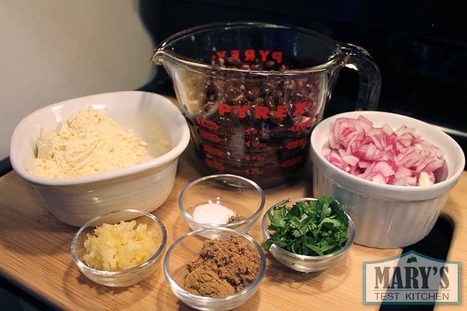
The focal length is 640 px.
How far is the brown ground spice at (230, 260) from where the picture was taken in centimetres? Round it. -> 37
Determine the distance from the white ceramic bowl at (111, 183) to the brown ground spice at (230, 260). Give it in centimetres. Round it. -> 9
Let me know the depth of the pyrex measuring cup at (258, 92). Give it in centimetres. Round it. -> 40
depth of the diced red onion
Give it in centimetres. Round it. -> 41
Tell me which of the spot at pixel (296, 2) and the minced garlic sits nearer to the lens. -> minced garlic
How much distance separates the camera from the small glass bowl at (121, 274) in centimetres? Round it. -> 36
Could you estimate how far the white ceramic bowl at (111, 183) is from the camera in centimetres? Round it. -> 39
